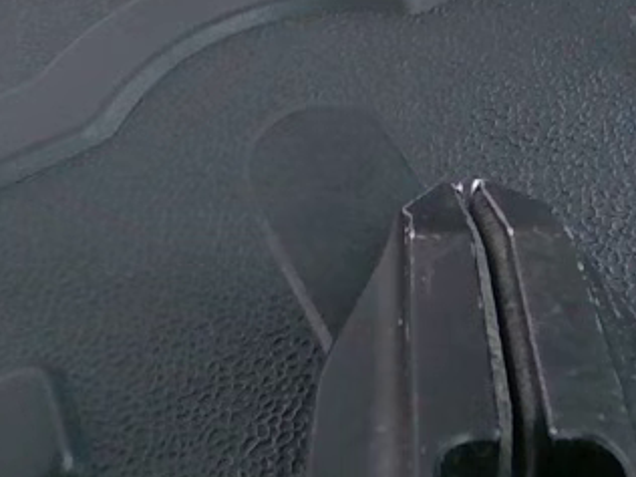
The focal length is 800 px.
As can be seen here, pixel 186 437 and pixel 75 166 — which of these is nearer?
pixel 186 437

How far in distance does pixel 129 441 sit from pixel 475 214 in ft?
0.15

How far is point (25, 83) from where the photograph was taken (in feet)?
0.42

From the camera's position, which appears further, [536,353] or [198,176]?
[198,176]

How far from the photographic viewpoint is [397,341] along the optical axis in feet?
0.22

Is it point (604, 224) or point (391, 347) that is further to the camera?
point (604, 224)

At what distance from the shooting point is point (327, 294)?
0.10 m

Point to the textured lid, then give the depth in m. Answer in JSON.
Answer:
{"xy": [141, 67], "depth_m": 0.124}

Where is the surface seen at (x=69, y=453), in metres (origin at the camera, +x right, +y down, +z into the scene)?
(-0.027, 0.024, 0.093)

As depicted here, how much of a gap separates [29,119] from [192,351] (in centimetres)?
4.7

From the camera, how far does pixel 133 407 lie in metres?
0.10

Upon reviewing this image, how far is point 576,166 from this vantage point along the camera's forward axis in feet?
0.35

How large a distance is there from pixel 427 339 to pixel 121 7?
9.5cm

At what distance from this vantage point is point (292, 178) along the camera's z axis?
111 mm

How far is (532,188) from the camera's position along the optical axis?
0.345 feet

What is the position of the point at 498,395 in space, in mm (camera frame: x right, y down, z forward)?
(14, 12, 61)

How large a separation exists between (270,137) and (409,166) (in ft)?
0.07

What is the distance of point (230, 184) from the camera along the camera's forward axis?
0.11m
